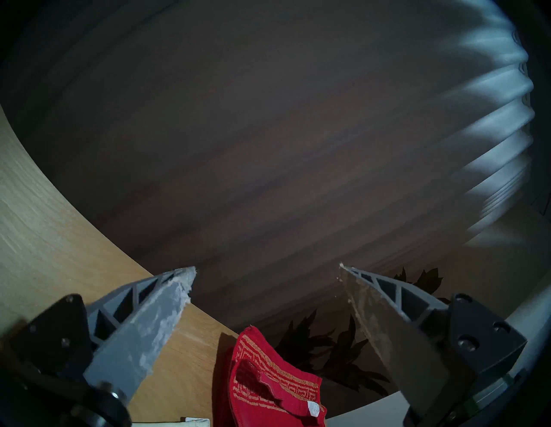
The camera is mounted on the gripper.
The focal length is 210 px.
nearer the camera, the spot at pixel (323, 299) or the spot at pixel (264, 188): The spot at pixel (264, 188).
nearer the camera, the spot at pixel (122, 44) or the spot at pixel (143, 344): The spot at pixel (143, 344).
nearer the camera, the spot at pixel (349, 93) or the spot at pixel (257, 218): The spot at pixel (349, 93).
the spot at pixel (255, 106) depth from viewpoint: 0.637 m.
Euclidean distance the spot at pixel (255, 106) to the spot at pixel (264, 188): 0.294 m.
Distance (the spot at pixel (323, 299), the spot at pixel (257, 218)): 0.776 m.
line length the spot at pixel (122, 44) to the spot at pixel (143, 344): 0.729 m.
